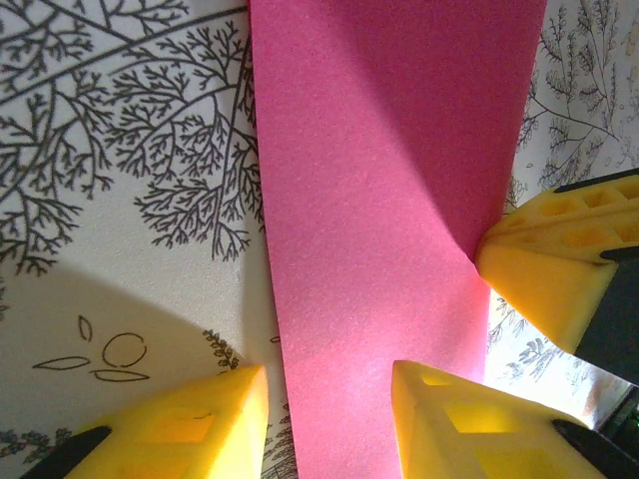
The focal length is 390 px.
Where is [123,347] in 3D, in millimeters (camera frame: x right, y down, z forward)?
(-37, 20, 72)

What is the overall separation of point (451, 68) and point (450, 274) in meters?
0.065

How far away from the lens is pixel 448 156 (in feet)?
0.370

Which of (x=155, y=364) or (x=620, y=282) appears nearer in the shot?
(x=155, y=364)

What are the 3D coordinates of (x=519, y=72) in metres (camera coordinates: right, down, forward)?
(0.062, -0.053, 0.122)

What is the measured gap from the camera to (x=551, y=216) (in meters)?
0.129

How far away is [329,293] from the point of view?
0.327 feet

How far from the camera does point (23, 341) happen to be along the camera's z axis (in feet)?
0.203

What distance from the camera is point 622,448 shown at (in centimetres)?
37.5

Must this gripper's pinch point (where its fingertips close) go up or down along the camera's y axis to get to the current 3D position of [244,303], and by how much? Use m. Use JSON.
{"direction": "up", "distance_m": 0.020}

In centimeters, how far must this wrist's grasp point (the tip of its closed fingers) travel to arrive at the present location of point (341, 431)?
3.5

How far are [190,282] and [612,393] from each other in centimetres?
42.8

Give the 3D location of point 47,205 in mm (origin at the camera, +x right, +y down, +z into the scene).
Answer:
(-42, -5, 59)

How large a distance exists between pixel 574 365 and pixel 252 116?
27.8 centimetres

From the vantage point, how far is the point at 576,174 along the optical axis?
17.5 cm

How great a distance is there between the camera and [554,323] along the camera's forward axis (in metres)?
0.118

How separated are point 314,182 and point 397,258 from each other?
3.9cm

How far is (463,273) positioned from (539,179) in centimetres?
5.5

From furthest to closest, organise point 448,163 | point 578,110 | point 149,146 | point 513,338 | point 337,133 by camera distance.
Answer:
point 513,338 > point 578,110 > point 448,163 > point 337,133 > point 149,146

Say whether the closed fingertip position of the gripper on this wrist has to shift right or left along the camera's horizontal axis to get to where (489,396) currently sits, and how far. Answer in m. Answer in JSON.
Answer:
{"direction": "right", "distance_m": 0.029}

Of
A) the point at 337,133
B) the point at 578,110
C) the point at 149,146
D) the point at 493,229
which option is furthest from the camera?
the point at 578,110

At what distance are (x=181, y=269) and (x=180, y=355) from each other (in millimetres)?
19

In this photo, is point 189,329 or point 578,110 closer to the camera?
point 189,329

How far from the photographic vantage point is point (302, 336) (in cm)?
9.8

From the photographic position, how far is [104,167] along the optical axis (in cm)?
6.2

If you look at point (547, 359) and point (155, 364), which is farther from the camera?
point (547, 359)

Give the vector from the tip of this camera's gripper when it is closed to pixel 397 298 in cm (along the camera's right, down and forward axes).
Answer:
(2.1, -1.7, 2.4)
